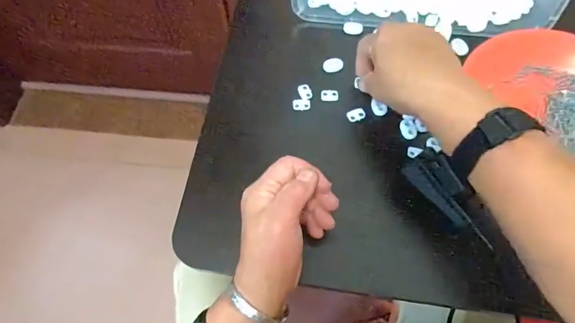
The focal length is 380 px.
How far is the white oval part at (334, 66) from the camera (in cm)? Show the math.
Opposite edges: (322, 65), (343, 65)
Actual size ≈ 2.4 cm
Size in the image = 343 - 322 = 21 px
Distance from the camera = focal length * actual size / size in the image = 380 * 2.4 / 21 = 43.4 cm
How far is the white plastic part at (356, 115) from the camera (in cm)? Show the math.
Opposite edges: (347, 118), (365, 112)
Actual size ≈ 2.0 cm
Size in the image = sqrt((365 - 347)^2 + (118 - 112)^2) = 19 px
Distance from the camera = focal length * actual size / size in the image = 380 * 2.0 / 19 = 40.0 cm
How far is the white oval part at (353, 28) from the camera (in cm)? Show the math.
Opposite edges: (342, 27), (363, 29)
Actual size ≈ 2.5 cm
Size in the image = sqrt((363 - 342)^2 + (29 - 27)^2) = 21 px
Distance from the camera = focal length * actual size / size in the image = 380 * 2.5 / 21 = 45.2 cm
